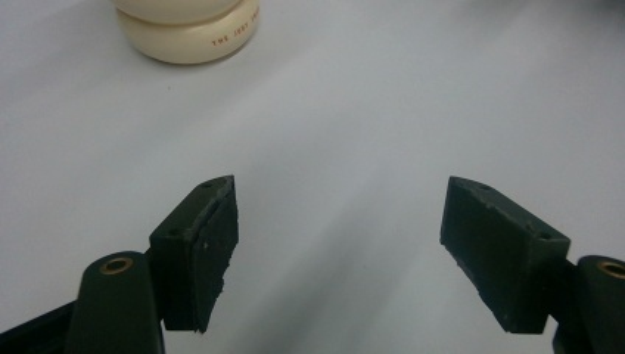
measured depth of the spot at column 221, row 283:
8.7 cm
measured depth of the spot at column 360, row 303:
15.9 cm
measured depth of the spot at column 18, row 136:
19.8 cm
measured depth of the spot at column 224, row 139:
20.4 cm
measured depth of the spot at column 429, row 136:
21.3 cm
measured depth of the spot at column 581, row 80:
24.8 cm
